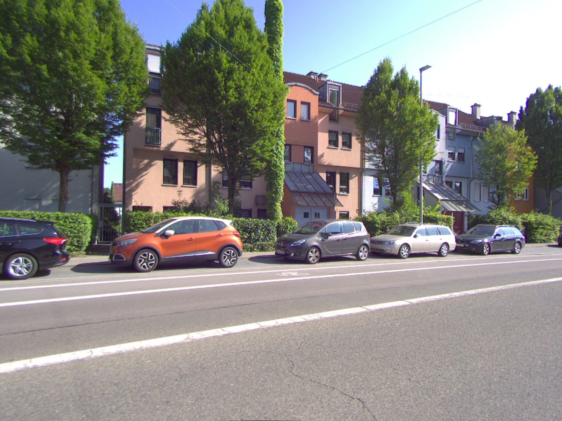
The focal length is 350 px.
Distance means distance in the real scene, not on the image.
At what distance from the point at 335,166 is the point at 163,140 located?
467 inches

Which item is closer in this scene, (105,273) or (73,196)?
(105,273)

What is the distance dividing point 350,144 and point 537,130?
1724cm

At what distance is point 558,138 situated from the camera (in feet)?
99.3

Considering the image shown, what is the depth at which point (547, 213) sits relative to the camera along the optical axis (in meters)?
29.2

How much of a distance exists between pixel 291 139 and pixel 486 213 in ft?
51.0

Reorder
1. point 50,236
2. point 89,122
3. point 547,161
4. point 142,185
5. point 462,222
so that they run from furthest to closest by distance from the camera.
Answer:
point 547,161 → point 462,222 → point 142,185 → point 89,122 → point 50,236

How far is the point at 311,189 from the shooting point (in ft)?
66.9

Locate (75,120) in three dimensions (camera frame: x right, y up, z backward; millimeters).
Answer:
(-7059, 2957, -11518)

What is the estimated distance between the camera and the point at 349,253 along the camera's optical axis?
15.6 metres

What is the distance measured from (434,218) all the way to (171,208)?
1584cm

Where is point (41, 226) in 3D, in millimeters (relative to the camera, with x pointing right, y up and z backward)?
(-6091, -384, -8484)

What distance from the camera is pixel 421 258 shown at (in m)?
14.5

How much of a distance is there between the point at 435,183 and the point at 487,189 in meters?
4.22

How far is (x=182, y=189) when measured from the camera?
19878 mm

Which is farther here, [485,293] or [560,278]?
[560,278]

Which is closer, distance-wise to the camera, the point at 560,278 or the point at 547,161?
the point at 560,278

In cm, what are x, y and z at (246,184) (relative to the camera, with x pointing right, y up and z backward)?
(-222, 160, -2180)

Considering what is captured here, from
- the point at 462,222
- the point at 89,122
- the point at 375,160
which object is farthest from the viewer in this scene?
the point at 462,222

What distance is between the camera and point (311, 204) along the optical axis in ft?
67.1

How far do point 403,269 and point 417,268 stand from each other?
57 cm

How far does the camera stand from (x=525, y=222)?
27170 mm

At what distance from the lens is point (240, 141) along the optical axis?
48.2ft
